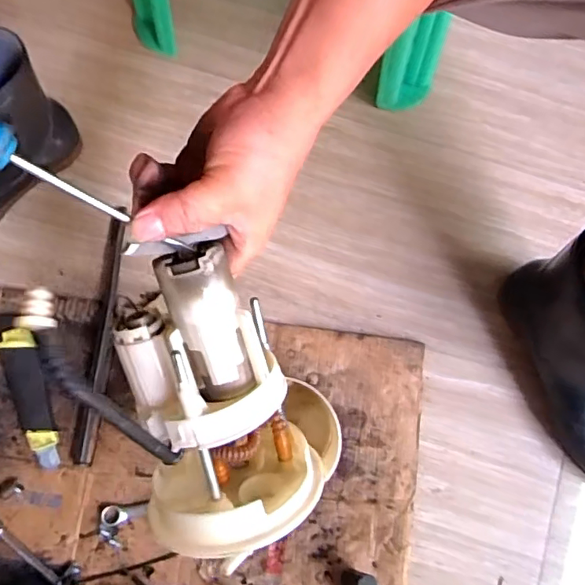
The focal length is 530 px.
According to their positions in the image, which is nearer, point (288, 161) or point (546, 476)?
point (288, 161)

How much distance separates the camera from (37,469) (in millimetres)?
542

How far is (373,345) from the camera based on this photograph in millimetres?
574

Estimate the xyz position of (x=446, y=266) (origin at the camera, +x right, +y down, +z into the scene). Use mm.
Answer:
(173, -29, 590)

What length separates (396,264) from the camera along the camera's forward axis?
23.37 inches

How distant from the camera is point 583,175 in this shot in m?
0.612

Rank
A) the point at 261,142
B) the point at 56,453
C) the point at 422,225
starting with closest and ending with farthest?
the point at 261,142 < the point at 56,453 < the point at 422,225

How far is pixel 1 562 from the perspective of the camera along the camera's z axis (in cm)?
52.5

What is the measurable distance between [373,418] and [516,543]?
0.206 m

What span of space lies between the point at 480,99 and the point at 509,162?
0.083m

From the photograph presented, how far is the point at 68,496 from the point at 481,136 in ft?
2.021

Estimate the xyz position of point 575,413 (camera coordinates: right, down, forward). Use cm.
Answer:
(28.5, 12.2, 52.5)

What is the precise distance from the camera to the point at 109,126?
0.616 m

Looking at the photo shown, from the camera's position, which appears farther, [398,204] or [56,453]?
[398,204]

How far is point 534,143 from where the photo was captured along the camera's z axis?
2.085 feet

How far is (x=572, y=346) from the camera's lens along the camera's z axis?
1.585 feet

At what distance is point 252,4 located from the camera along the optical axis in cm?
63.9

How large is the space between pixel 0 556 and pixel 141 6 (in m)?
0.603

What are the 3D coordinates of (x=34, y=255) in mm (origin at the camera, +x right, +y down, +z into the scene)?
(-282, -40, 580)

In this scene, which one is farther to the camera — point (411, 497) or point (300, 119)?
point (411, 497)

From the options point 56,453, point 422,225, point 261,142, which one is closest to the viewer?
point 261,142

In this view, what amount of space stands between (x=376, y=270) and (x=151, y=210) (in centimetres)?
36.6

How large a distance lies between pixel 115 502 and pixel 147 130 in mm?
414
